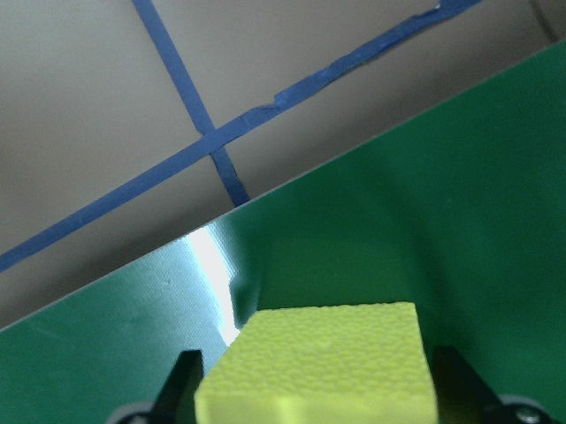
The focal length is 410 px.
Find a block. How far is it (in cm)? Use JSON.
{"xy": [324, 362], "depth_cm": 11.8}
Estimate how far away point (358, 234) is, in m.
0.149
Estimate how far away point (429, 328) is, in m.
0.148
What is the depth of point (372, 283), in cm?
15.1
